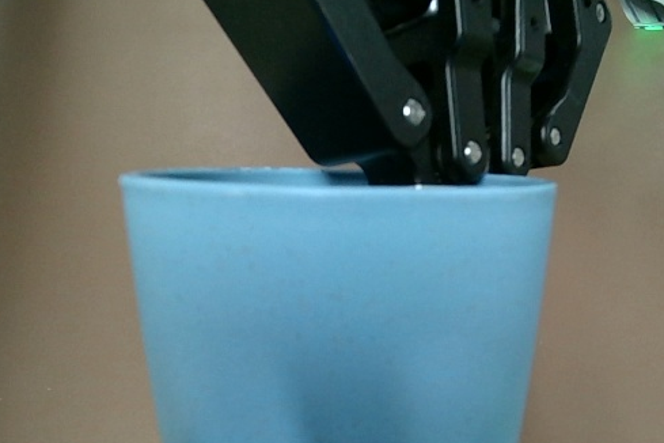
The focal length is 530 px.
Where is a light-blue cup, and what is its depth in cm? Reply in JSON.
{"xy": [340, 325], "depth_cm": 7.3}
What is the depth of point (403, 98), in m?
0.101
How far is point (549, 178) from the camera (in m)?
0.651
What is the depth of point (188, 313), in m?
0.077
